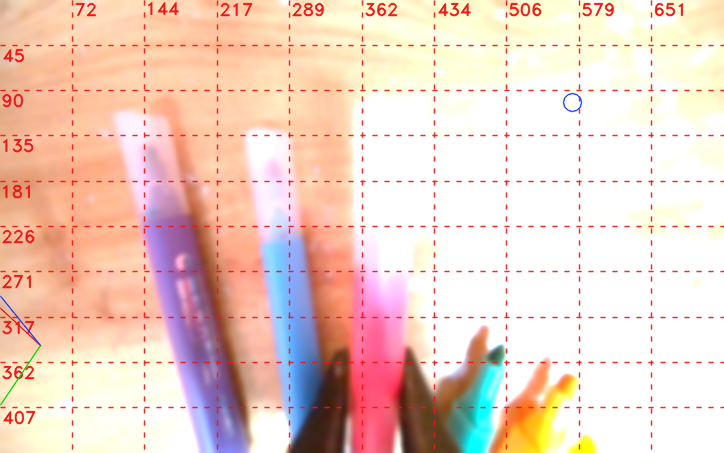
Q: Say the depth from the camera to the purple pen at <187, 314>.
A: 0.092 m
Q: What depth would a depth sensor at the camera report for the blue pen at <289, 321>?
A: 0.089 m
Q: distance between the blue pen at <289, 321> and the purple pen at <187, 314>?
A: 0.038 m
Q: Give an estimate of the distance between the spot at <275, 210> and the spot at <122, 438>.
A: 0.118 m
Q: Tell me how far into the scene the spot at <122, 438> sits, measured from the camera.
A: 0.109 m
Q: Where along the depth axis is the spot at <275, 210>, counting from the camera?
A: 0.090 m
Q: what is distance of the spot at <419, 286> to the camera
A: 0.098 m
